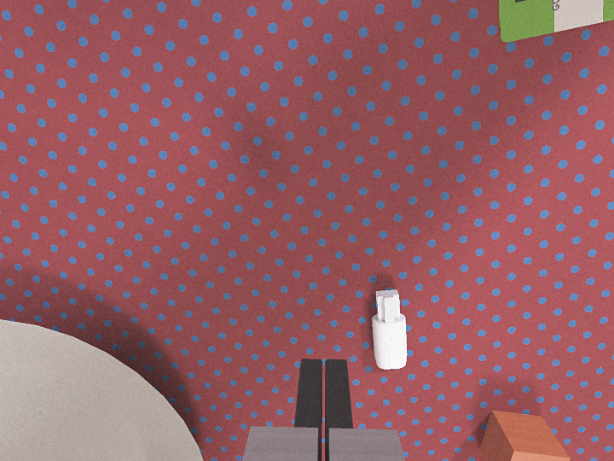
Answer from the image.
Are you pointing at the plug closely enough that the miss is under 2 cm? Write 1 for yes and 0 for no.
0

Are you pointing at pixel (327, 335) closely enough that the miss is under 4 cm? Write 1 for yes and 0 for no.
1

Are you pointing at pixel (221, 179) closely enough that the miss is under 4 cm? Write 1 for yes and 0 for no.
0

